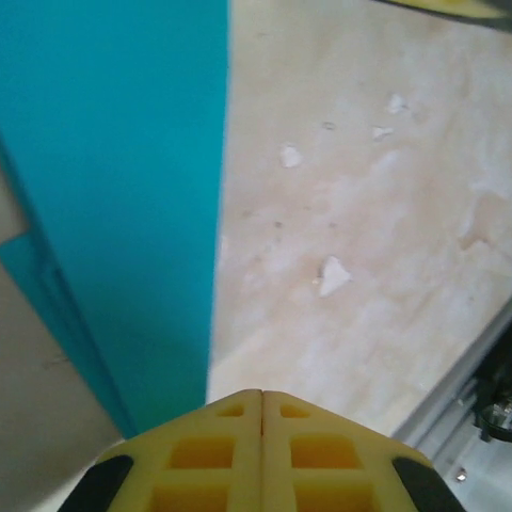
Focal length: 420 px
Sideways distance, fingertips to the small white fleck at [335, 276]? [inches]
0.9 inches to the right, more or less.
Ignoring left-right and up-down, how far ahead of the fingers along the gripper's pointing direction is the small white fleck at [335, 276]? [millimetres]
Around 47 millimetres forward.
